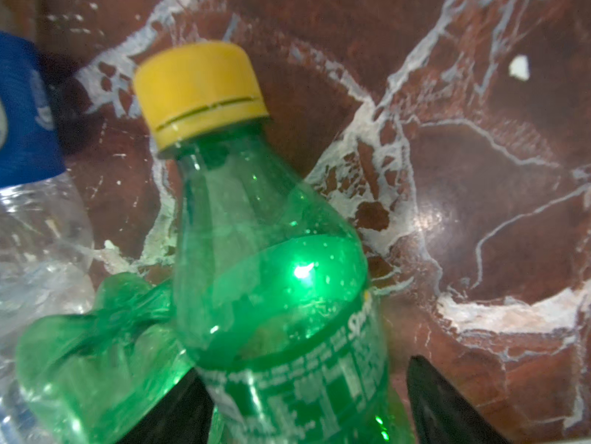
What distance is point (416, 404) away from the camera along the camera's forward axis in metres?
0.085

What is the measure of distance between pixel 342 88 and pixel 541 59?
0.063 meters

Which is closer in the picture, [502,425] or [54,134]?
[54,134]

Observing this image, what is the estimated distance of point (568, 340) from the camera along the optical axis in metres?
0.103

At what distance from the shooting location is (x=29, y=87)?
0.293ft

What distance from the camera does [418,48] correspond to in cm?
8.0

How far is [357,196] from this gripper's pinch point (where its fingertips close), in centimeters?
6.4

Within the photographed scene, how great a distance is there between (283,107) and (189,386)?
9.3 cm

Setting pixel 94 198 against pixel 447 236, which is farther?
pixel 94 198

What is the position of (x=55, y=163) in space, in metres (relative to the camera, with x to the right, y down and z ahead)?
(-0.089, -0.020, 0.099)

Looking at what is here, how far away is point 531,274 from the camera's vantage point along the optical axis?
0.096 meters

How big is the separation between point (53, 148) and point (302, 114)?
9.3cm

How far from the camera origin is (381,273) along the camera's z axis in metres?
0.109

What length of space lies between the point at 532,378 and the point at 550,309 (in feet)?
0.122

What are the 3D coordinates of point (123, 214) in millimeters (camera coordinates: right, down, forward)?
(-81, -3, 123)

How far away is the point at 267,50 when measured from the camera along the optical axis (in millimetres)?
89

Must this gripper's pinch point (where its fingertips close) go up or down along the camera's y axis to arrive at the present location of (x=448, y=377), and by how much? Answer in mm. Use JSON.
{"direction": "down", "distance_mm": 22}

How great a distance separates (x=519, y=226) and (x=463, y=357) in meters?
0.064

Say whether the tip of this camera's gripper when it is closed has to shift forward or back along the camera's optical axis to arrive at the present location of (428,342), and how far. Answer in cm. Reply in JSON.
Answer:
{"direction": "forward", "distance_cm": 2.2}

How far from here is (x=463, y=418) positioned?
0.060m

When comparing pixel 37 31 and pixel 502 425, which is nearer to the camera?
pixel 37 31

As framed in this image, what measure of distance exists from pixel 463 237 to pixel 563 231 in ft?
0.116

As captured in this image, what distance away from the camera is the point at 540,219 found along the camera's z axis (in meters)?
0.089

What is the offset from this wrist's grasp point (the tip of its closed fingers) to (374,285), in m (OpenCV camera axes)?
(0.031, -0.024, 0.017)

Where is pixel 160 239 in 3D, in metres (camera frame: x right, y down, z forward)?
(-0.064, 0.008, 0.124)
